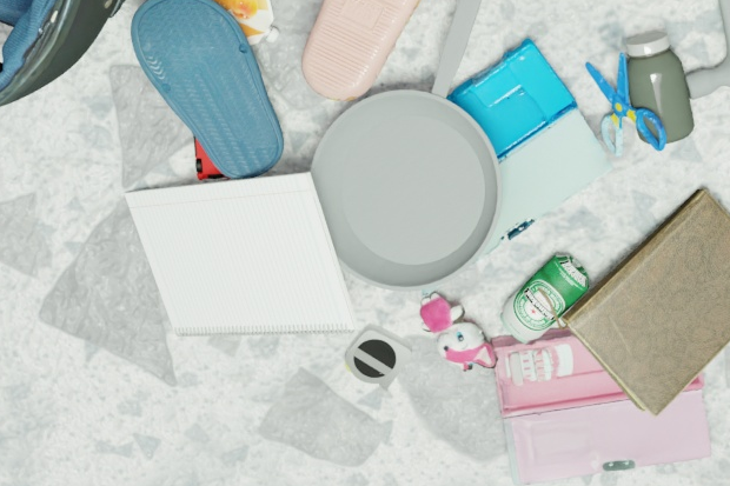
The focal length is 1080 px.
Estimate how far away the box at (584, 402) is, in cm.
122.0
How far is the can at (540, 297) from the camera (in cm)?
117.9
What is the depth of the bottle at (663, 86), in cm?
111.1
